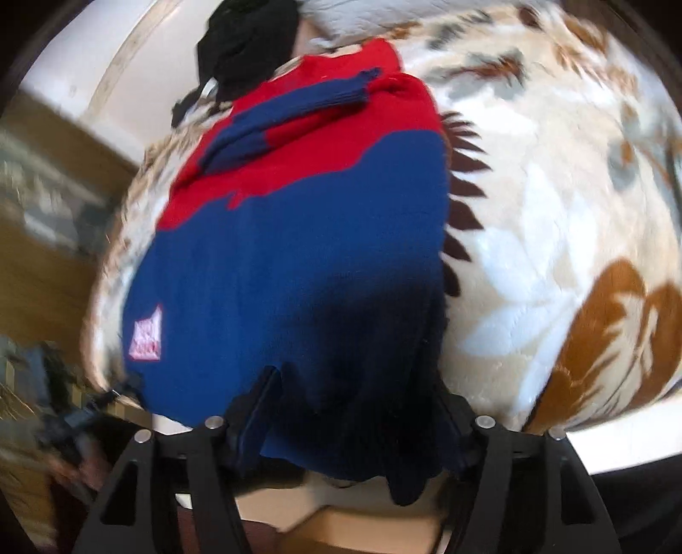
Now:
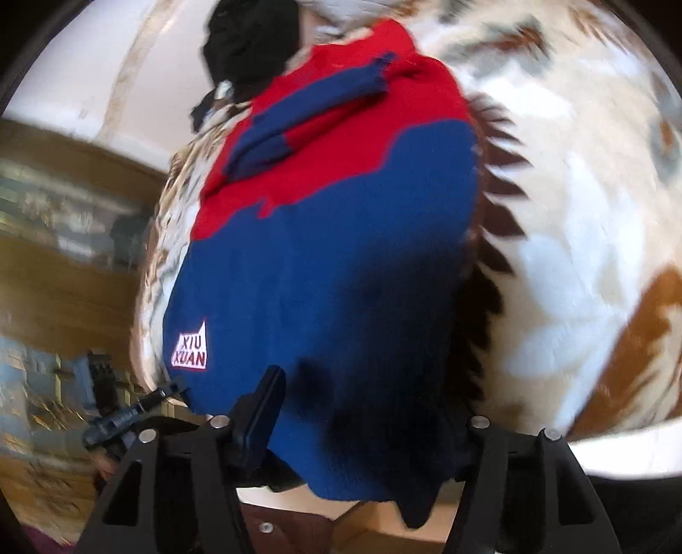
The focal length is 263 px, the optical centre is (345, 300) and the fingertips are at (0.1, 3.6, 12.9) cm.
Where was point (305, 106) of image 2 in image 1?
[290, 107]
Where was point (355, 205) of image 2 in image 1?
[328, 197]
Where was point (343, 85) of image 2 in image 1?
[327, 93]
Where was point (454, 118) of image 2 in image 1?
[428, 129]
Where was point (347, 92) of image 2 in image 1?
[329, 99]
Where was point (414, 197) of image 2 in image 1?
[385, 192]
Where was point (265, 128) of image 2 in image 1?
[244, 126]
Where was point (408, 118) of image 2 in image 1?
[386, 127]
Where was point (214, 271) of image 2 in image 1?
[179, 257]
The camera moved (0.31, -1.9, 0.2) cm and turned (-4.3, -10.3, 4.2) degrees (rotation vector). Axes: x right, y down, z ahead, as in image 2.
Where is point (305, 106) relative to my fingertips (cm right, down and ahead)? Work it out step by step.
Match in image 1: (290, 107)
Lens distortion: too large to triangulate
Estimated depth ≈ 19.2 cm
Right of the camera ≈ -3.7 cm
Down from the camera ≈ -18.0 cm
From the fingertips = (right, down, depth) − fingertips = (-3.7, -18.0, 19.2) − (0.1, 3.6, 12.9) = (-3.8, -21.6, 6.3) cm
Between the fingers? no
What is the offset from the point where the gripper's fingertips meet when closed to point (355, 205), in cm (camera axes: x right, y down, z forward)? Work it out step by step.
Match in image 1: (328, 197)
Lens distortion: small
Corrected for the turn = (328, 197) rotated by (4.3, 10.3, -4.2) degrees = (367, 173)
Shift in y = 173 − 205 = -32 px
Pixels from centre = 173 − 300 = -127 px
Depth = (focal length × move down − pixels from centre × move ahead) / shift = (263 × (-1.9) − (-127) × 0.2) / (-32) = (-499.7 − (-25.4)) / (-32) = -474.3 / (-32) = 14.8 cm
Right of the camera ≈ 0.6 cm
Down from the camera ≈ -5.6 cm
From the fingertips = (right, down, depth) − fingertips = (0.6, -5.6, 14.8) − (0.1, 3.6, 12.9) = (0.5, -9.2, 1.9) cm
Between the fingers? no
